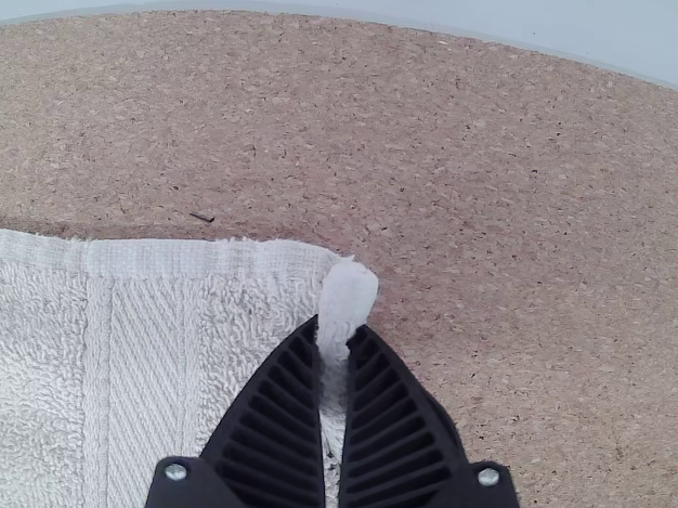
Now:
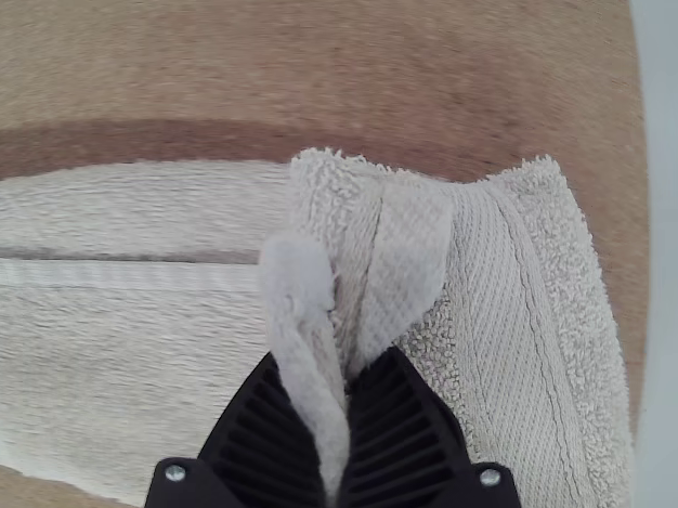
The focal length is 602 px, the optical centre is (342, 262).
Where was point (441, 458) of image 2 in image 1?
on the gripper
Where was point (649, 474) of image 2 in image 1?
out of view
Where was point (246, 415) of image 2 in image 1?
on the gripper
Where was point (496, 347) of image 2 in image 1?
out of view
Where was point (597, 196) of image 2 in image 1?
out of view
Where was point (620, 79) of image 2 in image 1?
out of view
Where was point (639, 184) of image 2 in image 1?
out of view
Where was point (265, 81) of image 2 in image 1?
hidden
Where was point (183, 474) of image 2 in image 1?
on the gripper
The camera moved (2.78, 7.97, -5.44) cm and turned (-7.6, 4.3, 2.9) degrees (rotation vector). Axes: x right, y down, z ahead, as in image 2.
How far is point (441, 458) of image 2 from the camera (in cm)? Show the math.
Match in image 1: it moves with the camera, so can't triangulate
Depth ≈ 9.9 cm
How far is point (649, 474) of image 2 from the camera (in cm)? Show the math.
Match in image 1: out of view, so can't triangulate
Depth ≈ 19.7 cm
